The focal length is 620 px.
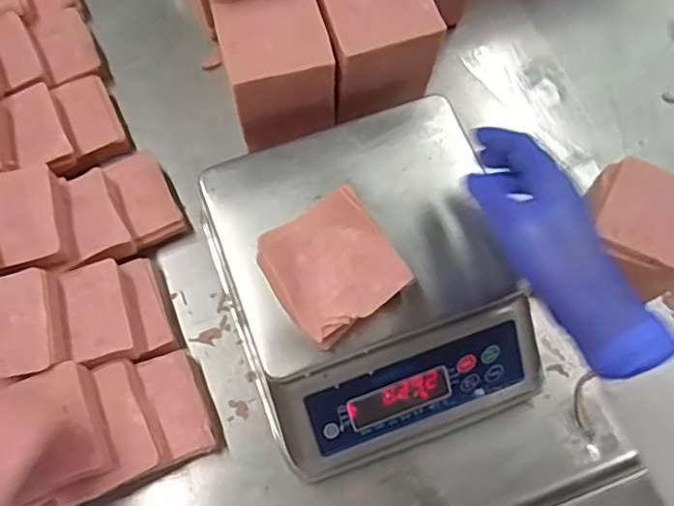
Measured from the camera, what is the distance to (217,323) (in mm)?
594

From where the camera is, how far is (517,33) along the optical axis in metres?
0.724

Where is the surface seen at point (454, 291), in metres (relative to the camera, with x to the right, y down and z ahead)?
(0.090, 0.030, 0.487)

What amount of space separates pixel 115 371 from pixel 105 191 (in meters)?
0.172

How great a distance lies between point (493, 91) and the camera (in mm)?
698

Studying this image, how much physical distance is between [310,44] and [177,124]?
0.726ft

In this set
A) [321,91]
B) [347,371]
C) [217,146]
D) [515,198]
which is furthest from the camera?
[217,146]

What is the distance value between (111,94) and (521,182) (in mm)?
478

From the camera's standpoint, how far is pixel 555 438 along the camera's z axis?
56.8cm

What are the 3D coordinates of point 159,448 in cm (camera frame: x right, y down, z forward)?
(-14.9, 16.3, 51.1)

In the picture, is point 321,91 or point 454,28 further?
point 454,28

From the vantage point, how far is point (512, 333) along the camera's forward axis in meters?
0.524

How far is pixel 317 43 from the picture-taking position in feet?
1.703

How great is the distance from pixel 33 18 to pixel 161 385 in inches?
17.38

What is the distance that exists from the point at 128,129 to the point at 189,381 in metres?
0.294

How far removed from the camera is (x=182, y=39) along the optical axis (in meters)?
0.711

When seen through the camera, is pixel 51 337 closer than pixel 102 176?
Yes

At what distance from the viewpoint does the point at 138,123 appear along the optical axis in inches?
26.38

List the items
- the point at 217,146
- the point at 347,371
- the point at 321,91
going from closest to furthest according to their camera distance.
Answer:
1. the point at 347,371
2. the point at 321,91
3. the point at 217,146

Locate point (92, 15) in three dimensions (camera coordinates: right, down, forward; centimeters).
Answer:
(-29.0, -28.1, 71.7)

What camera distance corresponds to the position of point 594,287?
0.375 m

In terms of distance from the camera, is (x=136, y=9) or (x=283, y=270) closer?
(x=283, y=270)

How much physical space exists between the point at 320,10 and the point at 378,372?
0.309m
